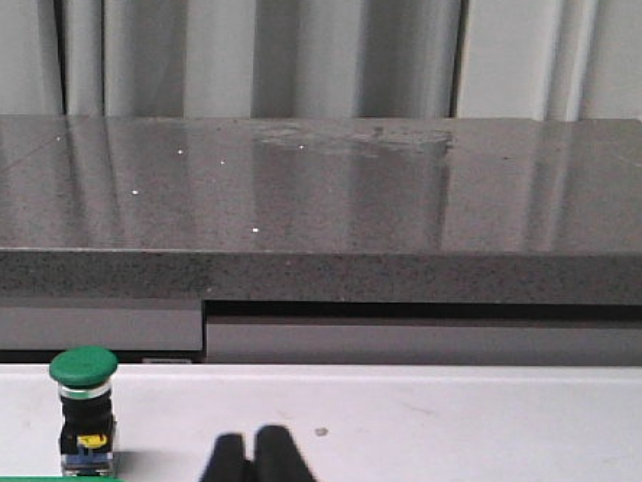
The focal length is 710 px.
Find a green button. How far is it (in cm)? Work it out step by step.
Location: (84, 366)
Opposite edges: (49, 366), (116, 366)
Span in the image = 116 − 49 = 67 px
Physical span ≈ 3.7 cm
Depth = focal length × physical span / span in the image = 710 × 3.7 / 67 = 39.2 cm
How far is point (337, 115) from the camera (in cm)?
111.3
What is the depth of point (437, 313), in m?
0.561
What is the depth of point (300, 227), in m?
0.575
